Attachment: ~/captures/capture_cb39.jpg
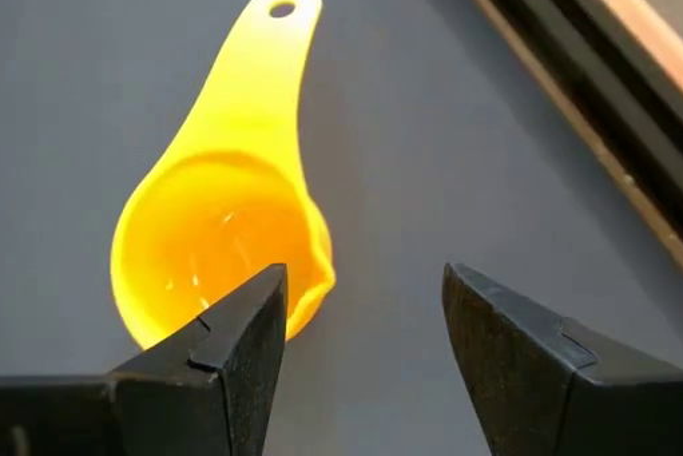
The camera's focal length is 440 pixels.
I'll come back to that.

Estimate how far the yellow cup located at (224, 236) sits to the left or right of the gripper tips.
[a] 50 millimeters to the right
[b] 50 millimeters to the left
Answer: [b]
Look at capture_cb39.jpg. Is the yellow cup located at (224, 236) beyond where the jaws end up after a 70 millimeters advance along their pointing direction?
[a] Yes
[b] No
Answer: [b]
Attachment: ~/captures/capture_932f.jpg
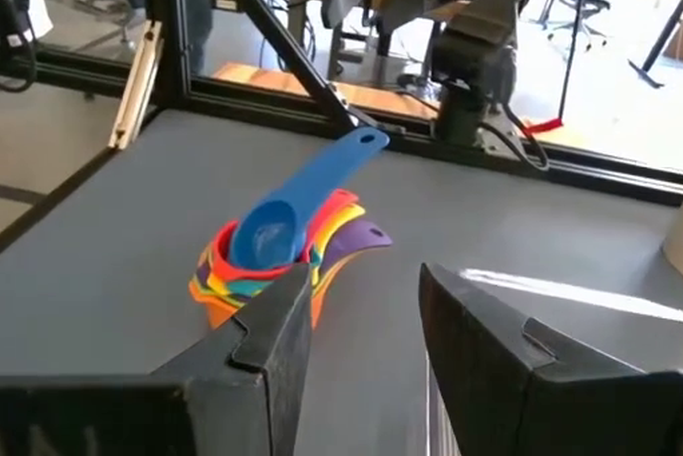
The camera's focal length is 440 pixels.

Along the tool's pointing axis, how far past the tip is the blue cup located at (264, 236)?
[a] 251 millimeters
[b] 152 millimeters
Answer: [b]
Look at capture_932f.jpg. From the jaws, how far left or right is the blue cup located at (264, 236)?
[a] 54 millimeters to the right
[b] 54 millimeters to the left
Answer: [b]
